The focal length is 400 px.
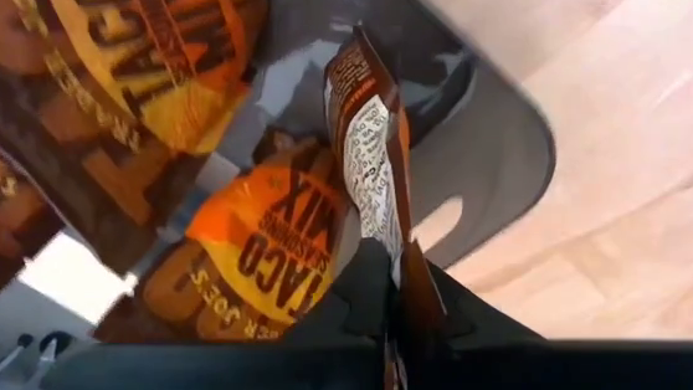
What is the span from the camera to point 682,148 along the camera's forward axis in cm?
17.6

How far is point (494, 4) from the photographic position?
0.511 feet

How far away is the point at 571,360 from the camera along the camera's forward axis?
0.034 m

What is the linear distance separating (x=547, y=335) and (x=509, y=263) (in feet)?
0.220

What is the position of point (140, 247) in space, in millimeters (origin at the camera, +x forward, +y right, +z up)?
(87, -45, -12)

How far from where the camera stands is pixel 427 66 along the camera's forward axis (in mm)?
173

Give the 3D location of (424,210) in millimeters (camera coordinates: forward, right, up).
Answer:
(215, 41, -8)

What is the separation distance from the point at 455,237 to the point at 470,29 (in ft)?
0.360

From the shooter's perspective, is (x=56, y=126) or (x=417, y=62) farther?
(x=417, y=62)

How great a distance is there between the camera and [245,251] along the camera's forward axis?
0.428 ft

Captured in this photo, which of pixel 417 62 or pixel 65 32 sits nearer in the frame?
pixel 65 32

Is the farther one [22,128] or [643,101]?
[643,101]

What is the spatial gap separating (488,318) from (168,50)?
10.7 centimetres

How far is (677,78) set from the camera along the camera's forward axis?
161 mm

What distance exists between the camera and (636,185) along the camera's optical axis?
0.620ft

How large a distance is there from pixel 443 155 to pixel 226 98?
10.6 centimetres

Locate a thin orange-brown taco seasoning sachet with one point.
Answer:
(374, 165)

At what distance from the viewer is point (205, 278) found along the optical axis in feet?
0.396
